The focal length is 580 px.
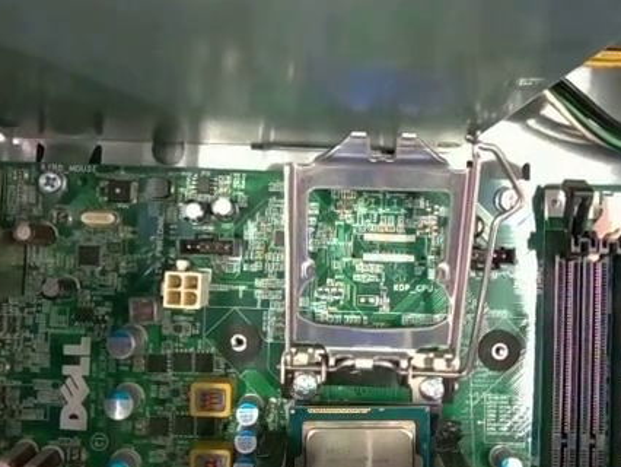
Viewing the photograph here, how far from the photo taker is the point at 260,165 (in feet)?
0.559

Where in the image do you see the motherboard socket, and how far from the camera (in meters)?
(373, 339), 0.159 meters

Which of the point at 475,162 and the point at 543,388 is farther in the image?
the point at 543,388

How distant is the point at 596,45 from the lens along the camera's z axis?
0.081 m

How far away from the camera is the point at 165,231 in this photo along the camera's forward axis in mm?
167

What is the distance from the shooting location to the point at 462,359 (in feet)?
0.540

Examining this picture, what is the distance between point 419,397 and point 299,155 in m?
0.077

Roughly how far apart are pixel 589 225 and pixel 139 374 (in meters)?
0.133

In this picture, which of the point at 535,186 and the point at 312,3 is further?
the point at 535,186

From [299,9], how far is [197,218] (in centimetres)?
9.3

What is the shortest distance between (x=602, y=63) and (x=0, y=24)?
131mm

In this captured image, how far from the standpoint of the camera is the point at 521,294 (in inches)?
6.53

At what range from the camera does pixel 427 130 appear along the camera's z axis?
143mm

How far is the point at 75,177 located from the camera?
0.552 feet

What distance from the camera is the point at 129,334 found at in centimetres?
15.9

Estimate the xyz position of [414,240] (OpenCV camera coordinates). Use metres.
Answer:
(0.030, 0.002, 0.166)

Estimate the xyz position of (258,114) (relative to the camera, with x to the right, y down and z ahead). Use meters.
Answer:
(-0.012, -0.027, 0.132)

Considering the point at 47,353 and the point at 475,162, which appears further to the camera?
the point at 47,353
